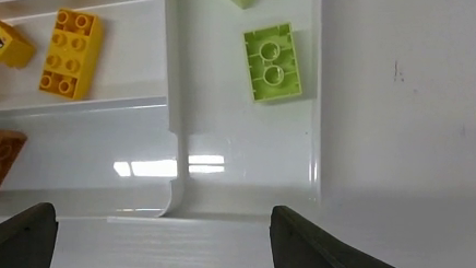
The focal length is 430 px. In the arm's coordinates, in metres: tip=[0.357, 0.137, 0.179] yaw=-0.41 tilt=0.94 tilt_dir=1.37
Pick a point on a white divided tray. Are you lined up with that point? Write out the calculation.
White divided tray: pixel (245, 194)
Going straight down, the gripper lands at: (232, 197)
Error right in the image ≈ 0.009 m
Error up in the image ≈ 0.002 m
Image right, in the arm's axes = (cos(yaw), sin(yaw)) = (cos(-0.41), sin(-0.41)) = (0.917, -0.399)
Image up, in the arm's axes = (-sin(yaw), cos(yaw)) = (0.399, 0.917)
Move = error right × image right + error up × image up = 0.009 × (0.917, -0.399) + 0.002 × (0.399, 0.917) = (0.009, -0.002) m
Goal = tip + move = (0.357, 0.137) + (0.009, -0.002) = (0.366, 0.135) m
Distance to move = √(0.009² + (-0.002)²) = 0.009 m
Lined up (within 0.02 m)? 0.009 < 0.02, so yes
